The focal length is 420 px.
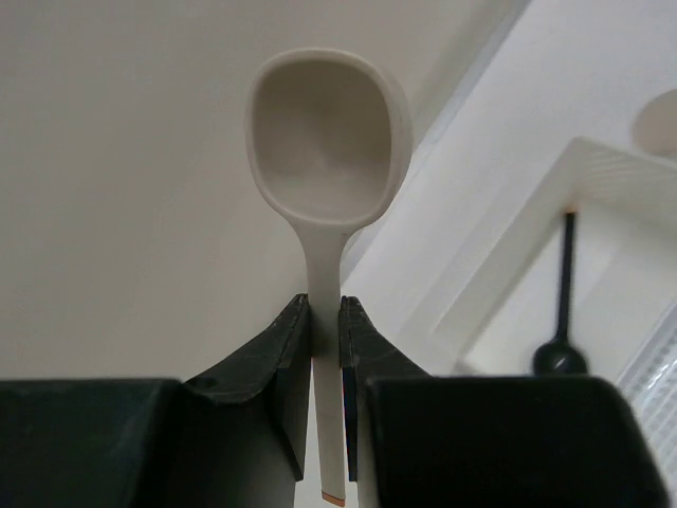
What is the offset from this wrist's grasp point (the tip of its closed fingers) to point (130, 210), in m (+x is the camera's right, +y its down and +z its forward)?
(-0.149, -0.053, 0.152)

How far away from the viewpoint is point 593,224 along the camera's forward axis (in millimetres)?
382

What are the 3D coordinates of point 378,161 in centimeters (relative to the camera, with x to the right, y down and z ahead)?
(1.2, -3.2, 13.3)

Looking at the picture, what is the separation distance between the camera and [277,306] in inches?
19.05

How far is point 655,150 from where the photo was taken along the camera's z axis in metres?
0.340

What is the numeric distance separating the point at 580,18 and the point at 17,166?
56.1 cm

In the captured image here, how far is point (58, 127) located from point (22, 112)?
1.8 cm

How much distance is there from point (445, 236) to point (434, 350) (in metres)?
0.125

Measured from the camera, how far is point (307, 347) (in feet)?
0.396

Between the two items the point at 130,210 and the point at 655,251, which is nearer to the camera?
the point at 130,210

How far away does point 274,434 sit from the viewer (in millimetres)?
67

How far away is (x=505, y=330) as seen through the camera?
38.9cm

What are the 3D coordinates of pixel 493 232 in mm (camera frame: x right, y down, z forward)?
(158, -29, 431)

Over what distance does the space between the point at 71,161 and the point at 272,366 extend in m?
0.249

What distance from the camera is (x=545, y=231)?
0.391 m

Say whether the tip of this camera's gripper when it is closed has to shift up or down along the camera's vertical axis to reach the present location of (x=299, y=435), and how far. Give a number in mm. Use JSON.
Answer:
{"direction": "down", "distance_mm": 28}

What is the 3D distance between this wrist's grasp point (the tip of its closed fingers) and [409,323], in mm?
305

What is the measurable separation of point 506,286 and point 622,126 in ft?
0.654

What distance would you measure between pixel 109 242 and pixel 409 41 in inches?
14.05

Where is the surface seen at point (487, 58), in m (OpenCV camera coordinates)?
(0.182, -0.251, 0.512)

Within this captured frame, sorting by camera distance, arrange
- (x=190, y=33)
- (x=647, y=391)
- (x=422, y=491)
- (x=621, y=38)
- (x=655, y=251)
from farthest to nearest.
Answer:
(x=621, y=38), (x=655, y=251), (x=647, y=391), (x=190, y=33), (x=422, y=491)

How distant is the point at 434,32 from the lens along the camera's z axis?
0.462 meters

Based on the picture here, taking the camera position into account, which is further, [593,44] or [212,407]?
[593,44]

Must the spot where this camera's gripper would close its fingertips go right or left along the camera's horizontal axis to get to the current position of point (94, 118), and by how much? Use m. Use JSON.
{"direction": "left", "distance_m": 0.149}

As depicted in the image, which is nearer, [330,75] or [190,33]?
[330,75]

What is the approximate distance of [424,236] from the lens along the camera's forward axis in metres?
0.466

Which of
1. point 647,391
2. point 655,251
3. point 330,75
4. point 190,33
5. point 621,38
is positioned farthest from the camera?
point 621,38
